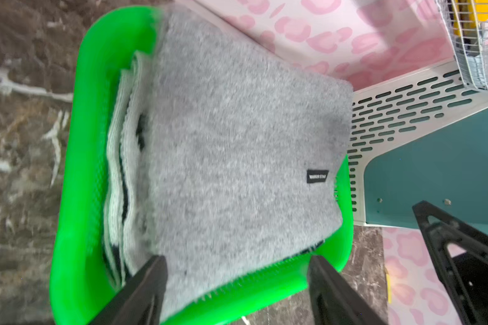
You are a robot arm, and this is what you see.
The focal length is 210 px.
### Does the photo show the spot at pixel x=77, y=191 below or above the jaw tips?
Above

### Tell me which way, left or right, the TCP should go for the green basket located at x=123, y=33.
Left

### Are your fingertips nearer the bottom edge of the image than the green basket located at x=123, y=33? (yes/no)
Yes

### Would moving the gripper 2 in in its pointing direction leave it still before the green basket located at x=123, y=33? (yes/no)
Yes

